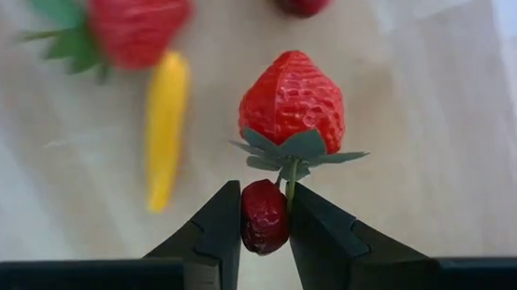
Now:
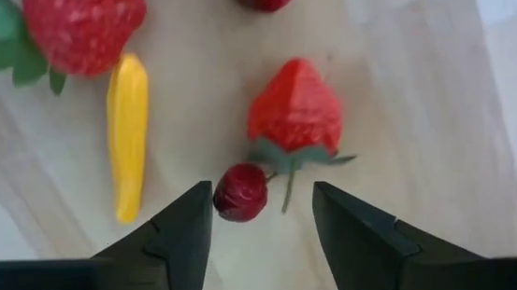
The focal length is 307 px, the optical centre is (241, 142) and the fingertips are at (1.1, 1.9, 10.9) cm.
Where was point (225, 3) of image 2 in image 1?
[265, 8]
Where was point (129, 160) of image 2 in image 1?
[164, 154]
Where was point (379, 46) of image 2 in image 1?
[403, 53]
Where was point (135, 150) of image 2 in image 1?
[171, 144]
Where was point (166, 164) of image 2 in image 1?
[198, 159]
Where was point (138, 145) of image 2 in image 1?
[174, 139]
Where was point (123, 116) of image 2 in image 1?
[164, 109]
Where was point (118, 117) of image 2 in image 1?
[158, 110]
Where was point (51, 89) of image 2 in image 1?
[99, 79]
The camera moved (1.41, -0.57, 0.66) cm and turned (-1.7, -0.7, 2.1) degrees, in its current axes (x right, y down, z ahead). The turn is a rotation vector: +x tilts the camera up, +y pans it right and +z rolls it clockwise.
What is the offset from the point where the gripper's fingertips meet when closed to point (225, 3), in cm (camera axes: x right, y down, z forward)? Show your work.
Match in image 1: (265, 8)
Lens distortion: small
Corrected for the turn = (265, 8) rotated by (1.7, 0.7, -2.1) degrees = (264, -4)
Parallax in x = 264 − 225 = 39 px
Pixels from centre = 264 − 241 = 23 px
Depth = (focal length × move right − pixels from centre × move ahead) / parallax = (307 × 1.41 − 23 × 0.66) / 39 = (432.87 − 15.18) / 39 = 417.69 / 39 = 10.7 cm
Right of the camera = (x − centre x) × depth / focal length = (225 − 241) × 10.7 / 307 = -0.6 cm
Down from the camera = (y − centre y) × depth / focal length = (3 − 142) × 10.7 / 307 = -4.8 cm
Offset = (right, down, depth) − fingertips = (-0.6, -4.8, 10.7) − (1.1, 1.9, 10.9) = (-1.7, -6.7, -0.2) cm
Would closing now pinch that exact spot? no
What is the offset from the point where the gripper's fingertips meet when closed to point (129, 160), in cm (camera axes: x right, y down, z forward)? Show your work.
Match in image 1: (164, 154)
Lens distortion: small
Corrected for the turn = (164, 154) rotated by (1.7, 0.7, -2.1) degrees = (168, 148)
Parallax in x = 168 − 129 = 39 px
Pixels from centre = 168 − 241 = -73 px
Depth = (focal length × move right − pixels from centre × move ahead) / parallax = (307 × 1.41 − (-73) × 0.66) / 39 = (432.87 − (-48.18)) / 39 = 481.05 / 39 = 12.3 cm
Right of the camera = (x − centre x) × depth / focal length = (129 − 241) × 12.3 / 307 = -4.5 cm
Down from the camera = (y − centre y) × depth / focal length = (160 − 142) × 12.3 / 307 = 0.7 cm
Offset = (right, down, depth) − fingertips = (-4.5, 0.7, 12.3) − (1.1, 1.9, 10.9) = (-5.6, -1.2, 1.4) cm
Would closing now pinch that exact spot? no
